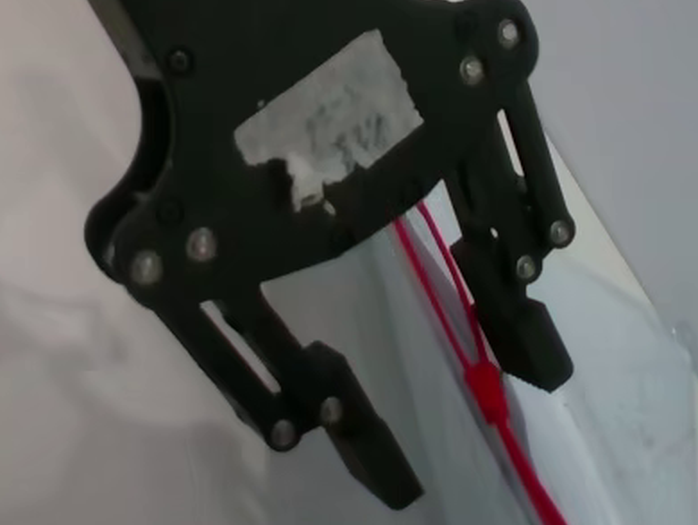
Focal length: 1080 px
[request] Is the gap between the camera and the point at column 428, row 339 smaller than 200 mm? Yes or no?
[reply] no
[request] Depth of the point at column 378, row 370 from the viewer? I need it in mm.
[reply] About 357 mm from the camera.
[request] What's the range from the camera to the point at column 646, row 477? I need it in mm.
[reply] That's 403 mm.
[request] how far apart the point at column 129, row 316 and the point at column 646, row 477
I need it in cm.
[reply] They're about 20.5 cm apart.
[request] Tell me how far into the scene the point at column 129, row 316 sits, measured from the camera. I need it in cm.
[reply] Looks like 31.5 cm.
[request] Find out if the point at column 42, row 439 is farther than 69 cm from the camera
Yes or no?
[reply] no
